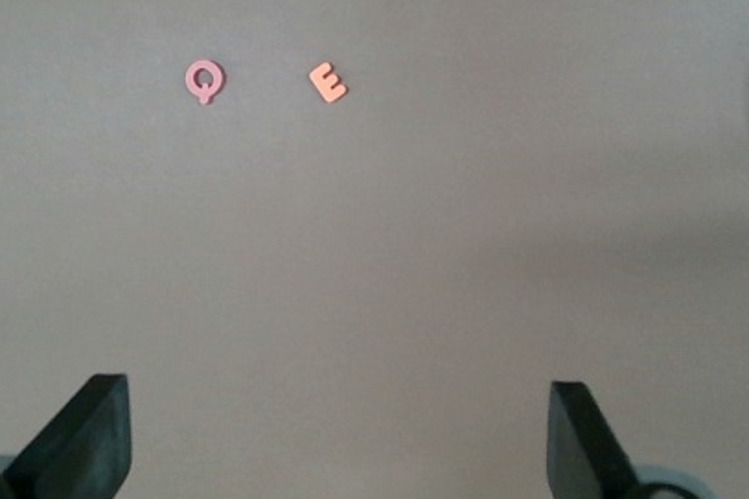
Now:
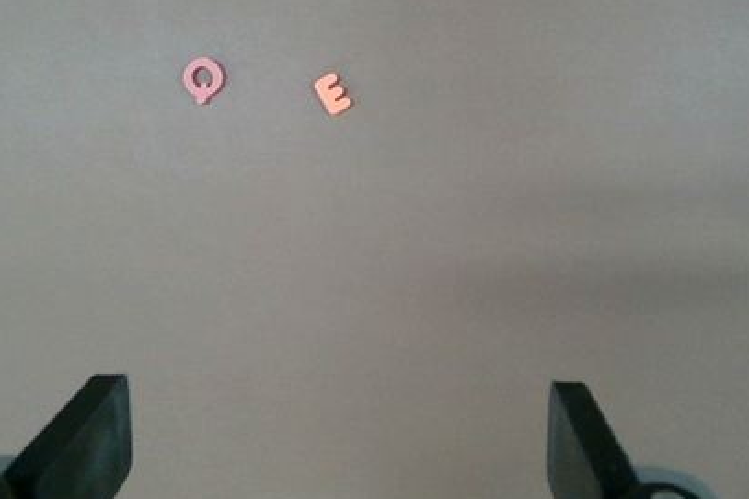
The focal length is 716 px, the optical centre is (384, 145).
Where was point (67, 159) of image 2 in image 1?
[85, 167]
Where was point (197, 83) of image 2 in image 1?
[199, 84]
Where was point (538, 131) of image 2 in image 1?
[530, 100]
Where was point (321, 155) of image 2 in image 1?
[322, 142]
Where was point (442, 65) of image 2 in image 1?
[431, 45]
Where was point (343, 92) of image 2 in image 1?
[337, 80]
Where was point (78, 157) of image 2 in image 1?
[95, 165]
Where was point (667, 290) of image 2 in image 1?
[671, 244]
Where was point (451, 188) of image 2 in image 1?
[451, 163]
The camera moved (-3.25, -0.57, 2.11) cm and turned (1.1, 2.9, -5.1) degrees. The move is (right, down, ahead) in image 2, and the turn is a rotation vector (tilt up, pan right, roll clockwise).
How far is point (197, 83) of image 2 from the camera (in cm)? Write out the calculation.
Match in image 1: (199, 84)
Lens distortion: small
Without the rotation = (199, 84) rotated by (-1.1, -2.9, 5.1) degrees = (166, 79)
Disparity in x = 166 - 197 = -31 px
Pixels from centre = 166 - 384 = -218 px
Depth = (focal length × move right - pixels from centre × move ahead) / disparity = (716 × (-3.25) - (-218) × 2.11) / (-31) = (-2327 - (-459.98)) / (-31) = -1867.02 / (-31) = 60.2 cm
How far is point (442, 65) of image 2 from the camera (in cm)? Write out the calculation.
Match in image 1: (431, 45)
Lens distortion: small
Without the rotation = (431, 45) rotated by (-1.1, -2.9, 5.1) degrees = (403, 62)
Disparity in x = 403 - 442 = -39 px
Pixels from centre = 403 - 384 = 19 px
Depth = (focal length × move right - pixels from centre × move ahead) / disparity = (716 × (-3.25) - 19 × 2.11) / (-39) = (-2327 - 40.09) / (-39) = -2367.09 / (-39) = 60.7 cm
